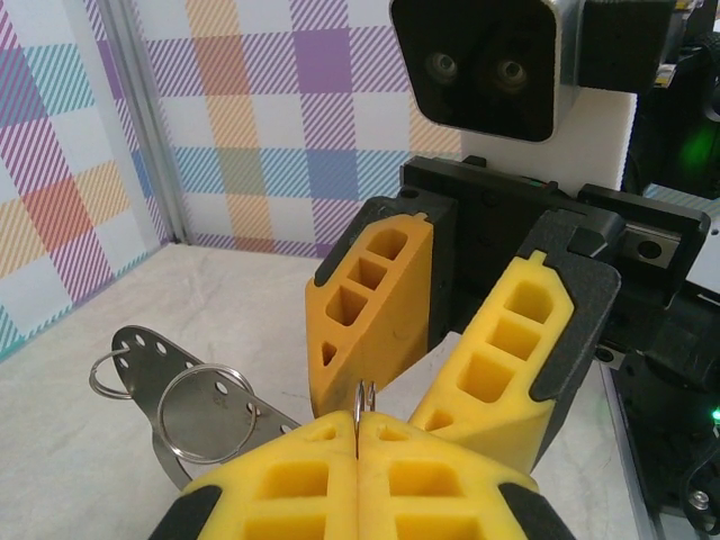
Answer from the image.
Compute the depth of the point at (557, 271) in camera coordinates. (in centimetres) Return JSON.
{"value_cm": 11.3}
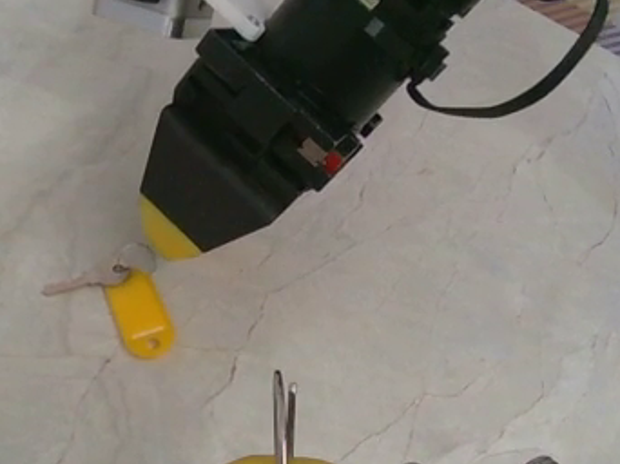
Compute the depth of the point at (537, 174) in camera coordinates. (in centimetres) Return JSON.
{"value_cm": 46.0}
